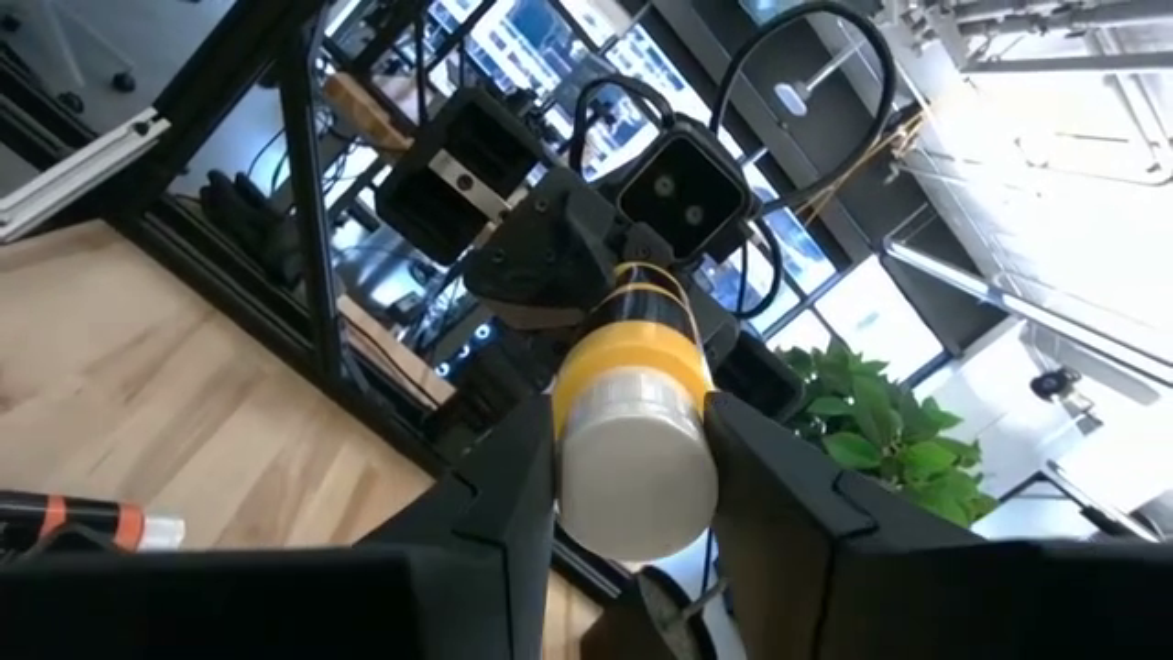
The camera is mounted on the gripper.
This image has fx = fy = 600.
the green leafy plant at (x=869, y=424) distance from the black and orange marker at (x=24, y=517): 53cm
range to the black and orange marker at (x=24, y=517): 28cm
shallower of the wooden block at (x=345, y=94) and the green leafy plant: The green leafy plant
